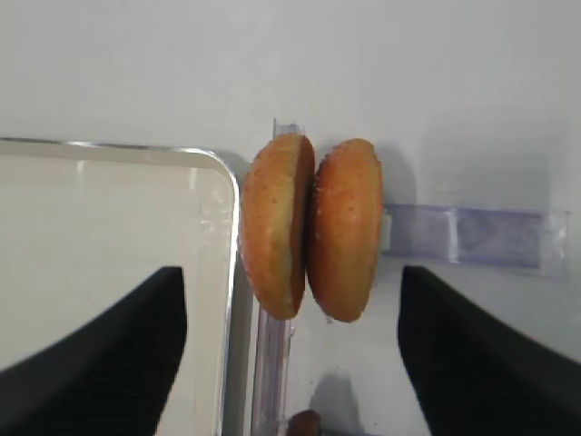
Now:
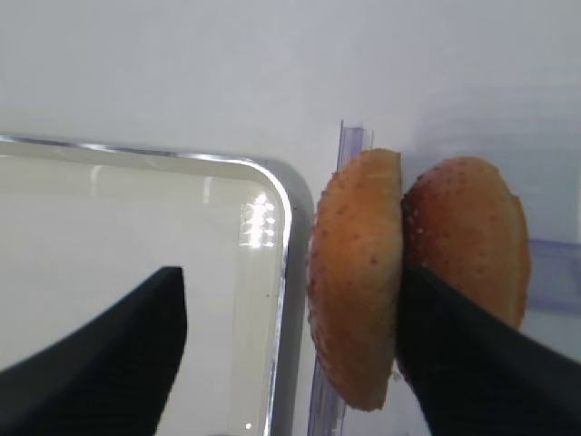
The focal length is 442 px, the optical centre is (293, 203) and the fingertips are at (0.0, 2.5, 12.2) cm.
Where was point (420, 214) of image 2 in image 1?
[320, 178]
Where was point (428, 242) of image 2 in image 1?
[322, 197]
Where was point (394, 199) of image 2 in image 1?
[293, 163]
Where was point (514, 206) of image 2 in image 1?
[376, 167]
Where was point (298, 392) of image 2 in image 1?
[250, 339]
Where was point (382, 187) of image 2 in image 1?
[285, 155]
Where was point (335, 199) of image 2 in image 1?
[255, 165]
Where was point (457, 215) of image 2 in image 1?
[339, 175]
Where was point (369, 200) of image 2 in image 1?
[275, 164]
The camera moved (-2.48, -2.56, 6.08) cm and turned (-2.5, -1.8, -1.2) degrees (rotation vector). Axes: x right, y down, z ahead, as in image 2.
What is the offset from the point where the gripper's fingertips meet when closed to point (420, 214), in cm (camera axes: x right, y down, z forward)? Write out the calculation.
In image 1: (320, 178)
Lens distortion: small
Without the rotation = (320, 178) rotated by (2.5, 1.8, 1.2) degrees = (335, 159)
Shift in x = 335 - 420 = -85 px
Pixels from centre = 335 - 293 = 42 px
Depth = (focal length × move right - pixels from centre × move ahead) / shift = (442 × (-2.48) - 42 × 6.08) / (-85) = (-1096.16 - 255.36) / (-85) = -1351.52 / (-85) = 15.9 cm
Right of the camera = (x - centre x) × depth / focal length = (420 - 293) × 15.9 / 442 = 4.6 cm
Down from the camera = (y - centre y) × depth / focal length = (214 - 203) × 15.9 / 442 = 0.4 cm
From the fingertips = (right, down, depth) - fingertips = (4.6, 0.4, 15.9) - (0.0, 2.5, 12.2) = (4.6, -2.1, 3.7) cm
Between the fingers? no
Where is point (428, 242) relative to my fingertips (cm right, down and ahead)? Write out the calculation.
In image 1: (322, 197)
Lens distortion: small
Without the rotation = (322, 197) rotated by (2.5, 1.8, 1.2) degrees = (336, 178)
Shift in x = 336 - 428 = -92 px
Pixels from centre = 336 - 293 = 43 px
Depth = (focal length × move right - pixels from centre × move ahead) / shift = (442 × (-2.48) - 43 × 6.08) / (-92) = (-1096.16 - 261.44) / (-92) = -1357.6 / (-92) = 14.8 cm
Right of the camera = (x - centre x) × depth / focal length = (428 - 293) × 14.8 / 442 = 4.5 cm
Down from the camera = (y - centre y) × depth / focal length = (242 - 203) × 14.8 / 442 = 1.3 cm
From the fingertips = (right, down, depth) - fingertips = (4.5, 1.3, 14.8) - (0.0, 2.5, 12.2) = (4.5, -1.2, 2.6) cm
Between the fingers? no
